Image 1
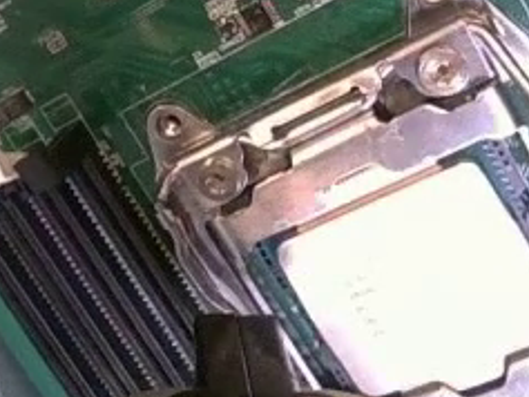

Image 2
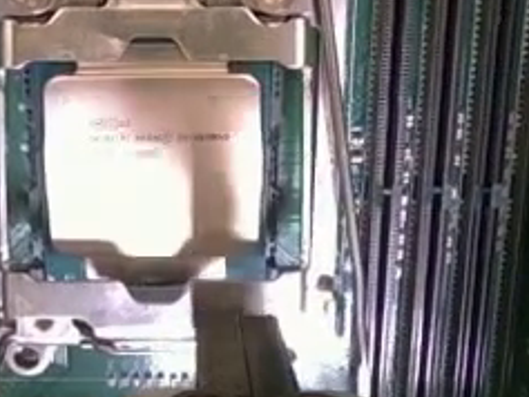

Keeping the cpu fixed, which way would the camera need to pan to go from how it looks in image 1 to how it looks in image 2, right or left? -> Right.
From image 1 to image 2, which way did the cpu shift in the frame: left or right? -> Left.
